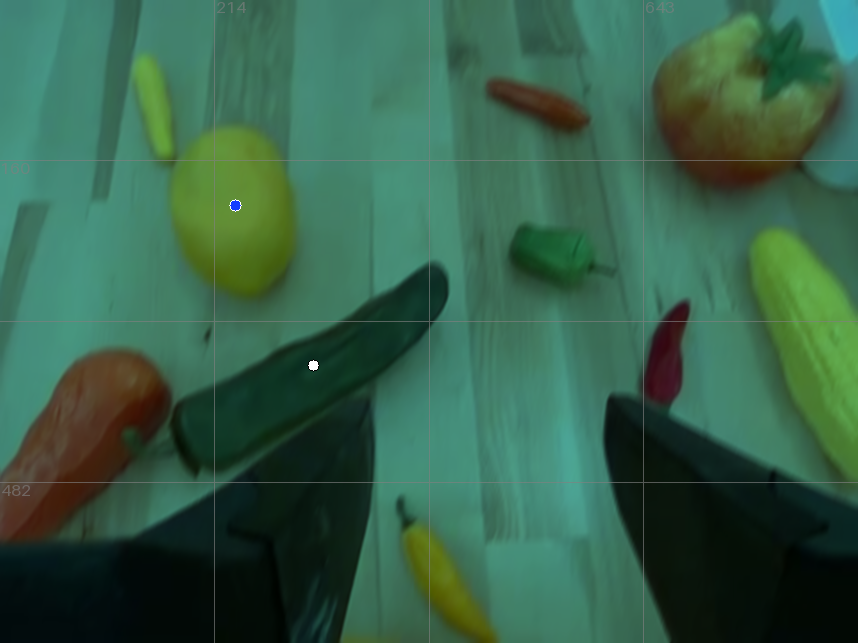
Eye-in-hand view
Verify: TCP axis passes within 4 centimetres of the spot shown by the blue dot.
No.

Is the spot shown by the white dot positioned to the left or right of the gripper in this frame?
Left.

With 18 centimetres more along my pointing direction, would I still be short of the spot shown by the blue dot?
No.

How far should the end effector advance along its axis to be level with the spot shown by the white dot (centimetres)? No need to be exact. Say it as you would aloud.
Twelve centimetres.

